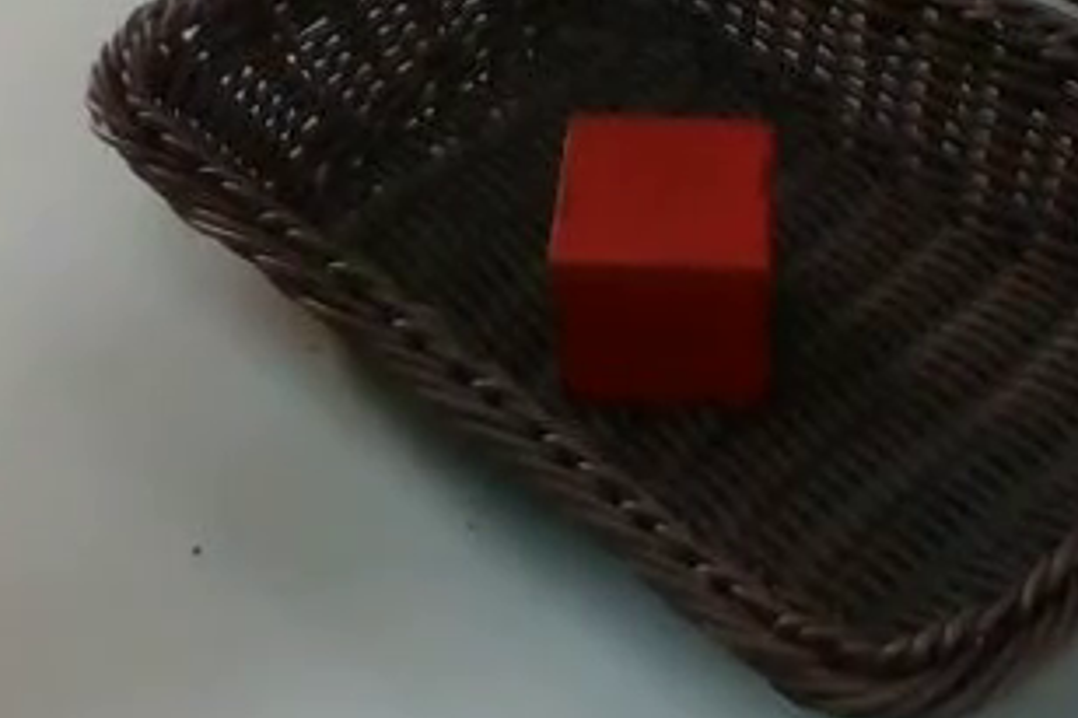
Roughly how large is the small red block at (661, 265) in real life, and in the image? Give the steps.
True span ≈ 6.7 cm
Edges: (661, 117), (661, 401)
Apparent span = 401 − 117 = 284 px
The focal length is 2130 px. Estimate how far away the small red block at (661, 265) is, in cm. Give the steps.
Distance from the camera = focal length × true span ÷ apparent span = 2130 × 6.7 ÷ 284 = 50.2 cm
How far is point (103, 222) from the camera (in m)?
0.579
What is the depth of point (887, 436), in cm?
50.7
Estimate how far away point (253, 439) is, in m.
0.523
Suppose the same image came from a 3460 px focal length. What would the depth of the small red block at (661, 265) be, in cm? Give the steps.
Distance from the camera = focal length × true span ÷ apparent span = 3460 × 6.7 ÷ 284 = 81.6 cm
